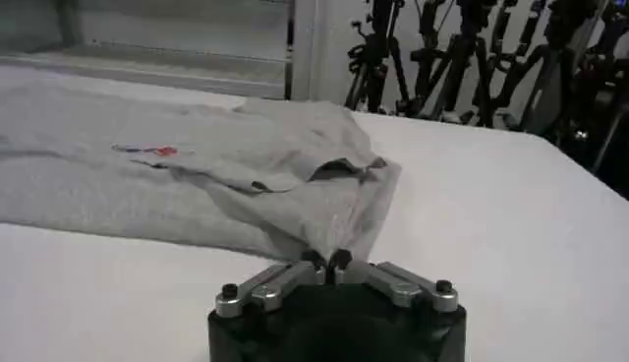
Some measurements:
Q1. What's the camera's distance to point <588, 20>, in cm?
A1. Depth: 99.7 cm.

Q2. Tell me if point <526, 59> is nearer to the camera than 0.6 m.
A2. no

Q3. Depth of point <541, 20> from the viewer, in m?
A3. Roughly 1.094 m from the viewpoint.

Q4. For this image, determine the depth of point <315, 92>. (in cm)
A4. Estimated at 141.5 cm.

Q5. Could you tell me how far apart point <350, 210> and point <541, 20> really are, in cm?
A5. Roughly 123.4 cm.

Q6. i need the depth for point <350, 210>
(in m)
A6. That's 0.290 m.

